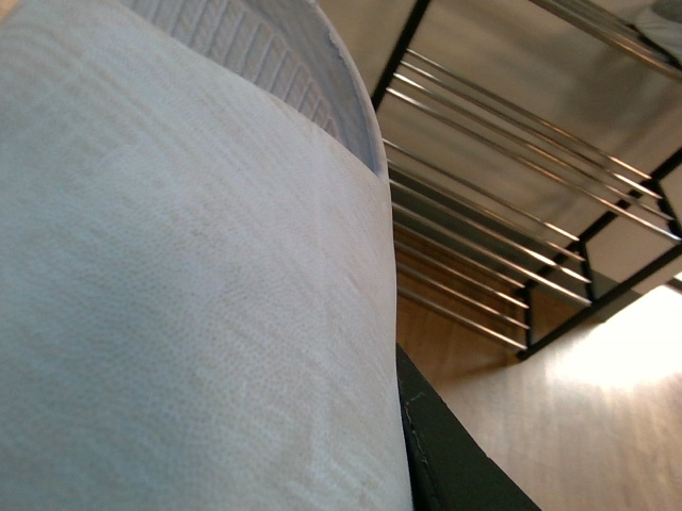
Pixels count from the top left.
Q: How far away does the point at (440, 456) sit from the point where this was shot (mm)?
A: 64 millimeters
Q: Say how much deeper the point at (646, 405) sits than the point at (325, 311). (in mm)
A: 737 millimeters
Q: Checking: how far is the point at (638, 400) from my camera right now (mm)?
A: 803 millimeters
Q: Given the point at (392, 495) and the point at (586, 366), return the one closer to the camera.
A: the point at (392, 495)
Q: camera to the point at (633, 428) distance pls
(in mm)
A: 758 millimeters
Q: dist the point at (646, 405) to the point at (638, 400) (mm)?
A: 15 millimeters
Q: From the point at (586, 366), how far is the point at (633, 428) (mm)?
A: 125 millimeters
